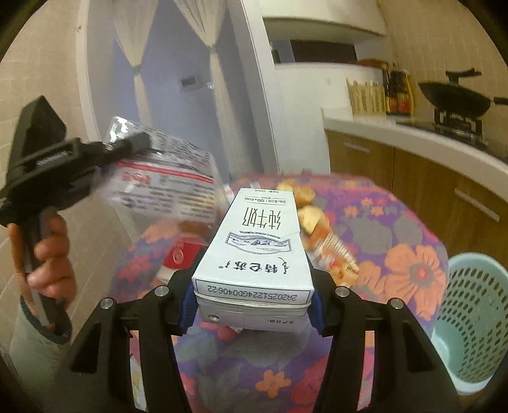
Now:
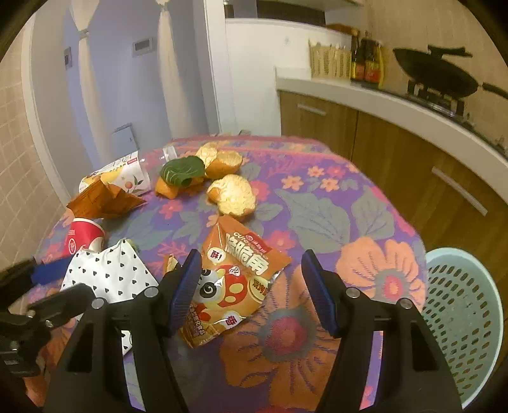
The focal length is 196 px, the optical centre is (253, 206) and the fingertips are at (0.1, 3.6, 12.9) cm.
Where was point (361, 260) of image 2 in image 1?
[400, 257]
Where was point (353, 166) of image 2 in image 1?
[393, 196]
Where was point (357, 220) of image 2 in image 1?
[397, 233]
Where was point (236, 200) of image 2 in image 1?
[315, 224]
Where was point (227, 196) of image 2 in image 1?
[307, 221]
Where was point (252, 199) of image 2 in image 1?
[327, 223]
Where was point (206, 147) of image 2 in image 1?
[283, 184]
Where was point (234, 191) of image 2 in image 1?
[312, 217]
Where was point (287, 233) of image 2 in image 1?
[351, 244]
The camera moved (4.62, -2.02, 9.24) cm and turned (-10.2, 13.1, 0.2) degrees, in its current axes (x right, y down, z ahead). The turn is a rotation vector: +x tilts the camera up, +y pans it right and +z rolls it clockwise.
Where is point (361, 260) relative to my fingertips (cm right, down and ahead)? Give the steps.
Match in image 1: (400, 257)
Lens distortion: too large to triangulate
Depth: about 14.9 cm
Right of the camera: about 9.5 cm
Down from the camera: about 4.7 cm
Offset = (right, down, depth) - fingertips = (9.5, 4.7, 14.9) - (0.1, 3.6, 12.9) = (9.4, 1.1, 2.0) cm
If I closed now, would that point be between the fingertips? no
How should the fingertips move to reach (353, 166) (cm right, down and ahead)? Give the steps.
Match in image 1: (393, 196)
Lens distortion: too large to triangulate
Depth: about 27.0 cm
Right of the camera: about 15.5 cm
Down from the camera: about -6.2 cm
Offset = (right, down, depth) - fingertips = (15.5, -6.2, 27.0) - (0.1, 3.6, 12.9) = (15.4, -9.8, 14.1) cm
If I closed now, would that point be between the fingertips? no
